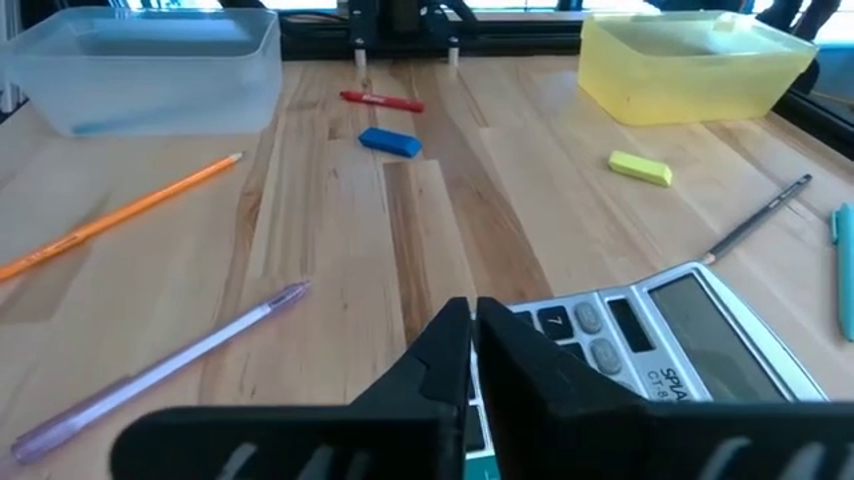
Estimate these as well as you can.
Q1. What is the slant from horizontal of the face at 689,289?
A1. 30°

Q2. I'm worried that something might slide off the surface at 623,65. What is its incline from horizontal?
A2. 82°

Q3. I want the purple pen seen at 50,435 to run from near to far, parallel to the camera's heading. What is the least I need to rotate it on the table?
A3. 44°

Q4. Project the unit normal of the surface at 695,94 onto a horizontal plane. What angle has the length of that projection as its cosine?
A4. 4°

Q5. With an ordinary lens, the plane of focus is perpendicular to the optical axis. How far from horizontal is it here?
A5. 47°

